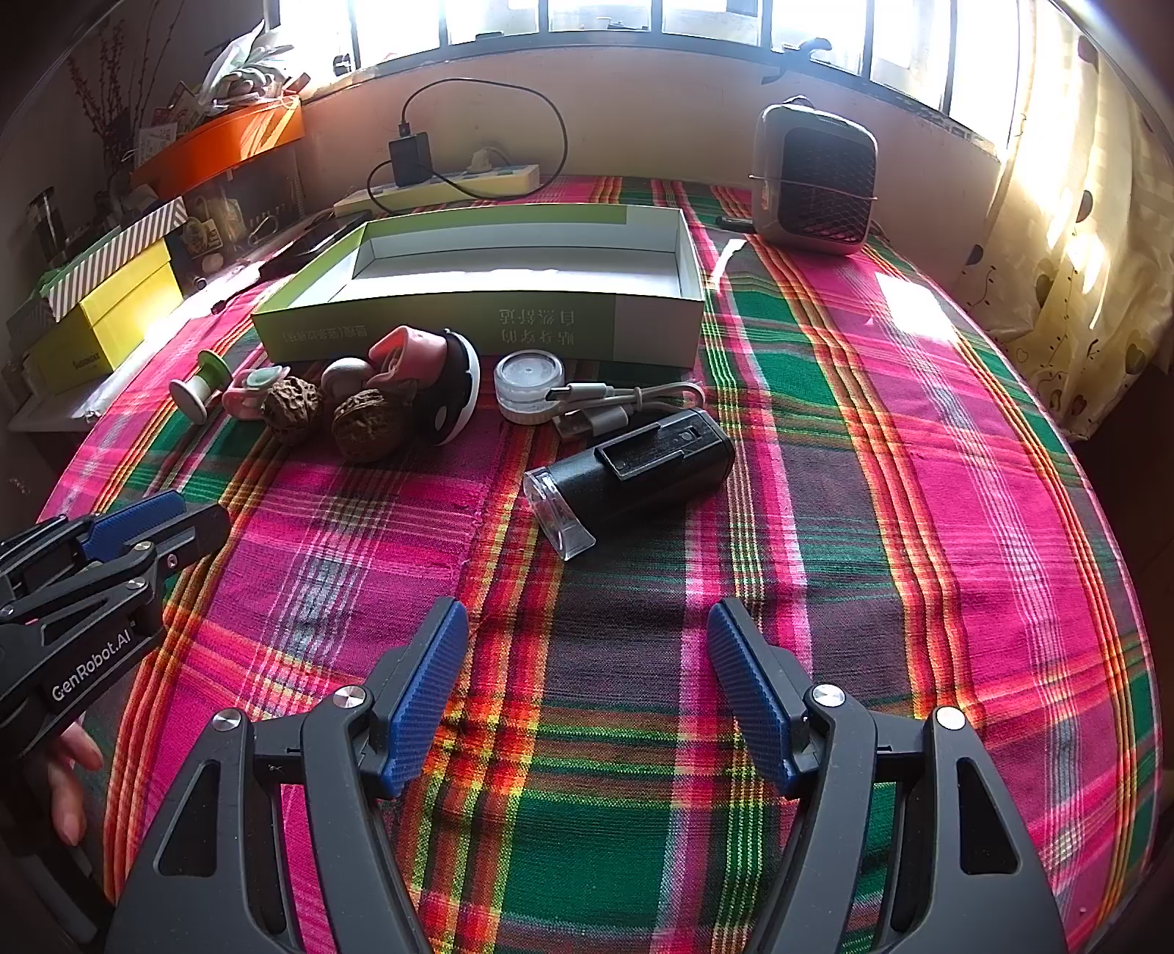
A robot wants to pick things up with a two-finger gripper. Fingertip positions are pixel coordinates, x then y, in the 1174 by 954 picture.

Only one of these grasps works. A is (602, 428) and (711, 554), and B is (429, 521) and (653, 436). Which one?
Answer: A

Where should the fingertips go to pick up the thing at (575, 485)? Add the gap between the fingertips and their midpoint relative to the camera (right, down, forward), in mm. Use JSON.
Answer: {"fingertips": [[511, 525], [743, 464]], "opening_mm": 83, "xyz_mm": [17, 0, 147]}

